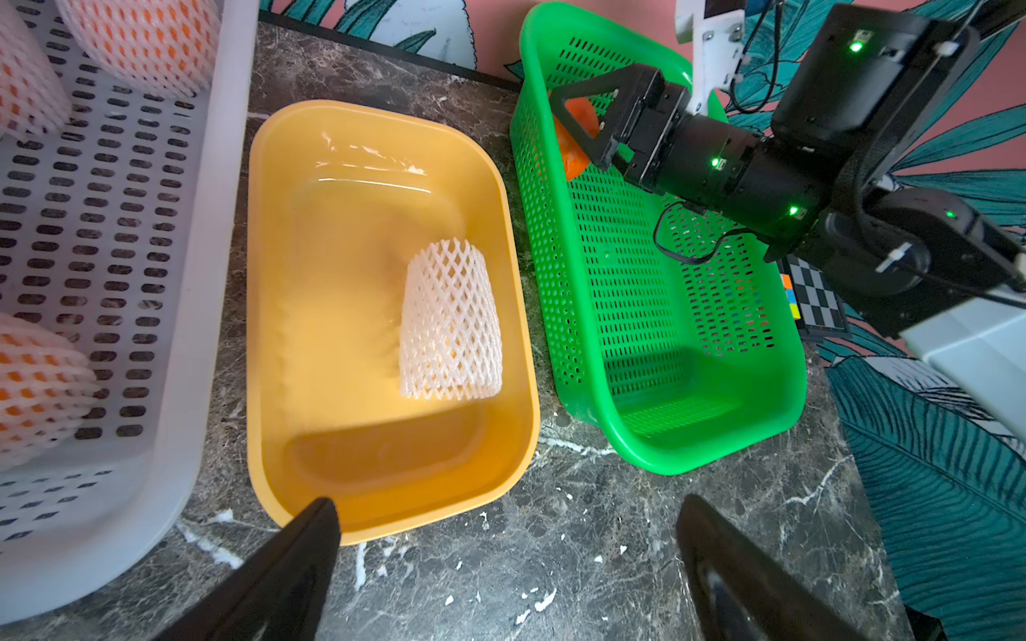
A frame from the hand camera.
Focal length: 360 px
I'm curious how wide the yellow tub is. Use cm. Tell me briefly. Around 16.2 cm across.
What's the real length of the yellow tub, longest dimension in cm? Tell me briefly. Somewhere around 24.5 cm.
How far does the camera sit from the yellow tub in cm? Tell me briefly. That's 29.2 cm.
